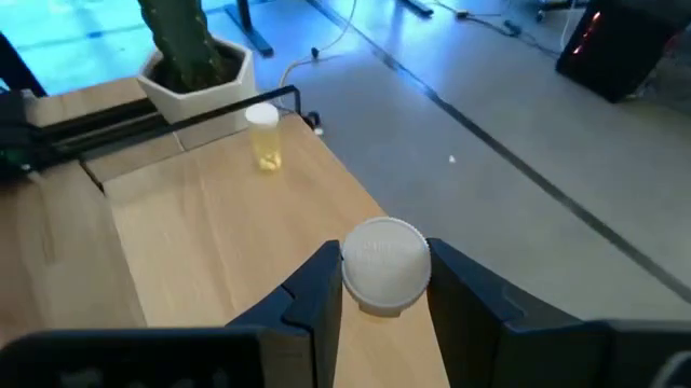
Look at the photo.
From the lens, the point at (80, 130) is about 53.4 centimetres away.
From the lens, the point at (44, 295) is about 38.7 centimetres away.
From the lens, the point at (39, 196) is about 47.0 centimetres away.
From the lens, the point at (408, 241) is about 10.0 centimetres away.
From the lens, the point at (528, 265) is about 142.3 centimetres away.
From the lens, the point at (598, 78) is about 221.4 centimetres away.
